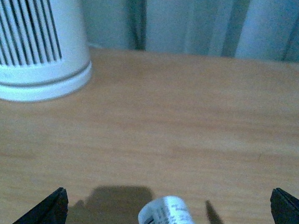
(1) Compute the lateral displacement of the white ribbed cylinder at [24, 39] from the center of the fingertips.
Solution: Roughly 0.120 meters to the left.
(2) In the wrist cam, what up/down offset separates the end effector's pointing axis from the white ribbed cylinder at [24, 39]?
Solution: 0.038 meters up in the tool frame.
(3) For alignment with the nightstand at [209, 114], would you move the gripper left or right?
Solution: Confirmed: right.
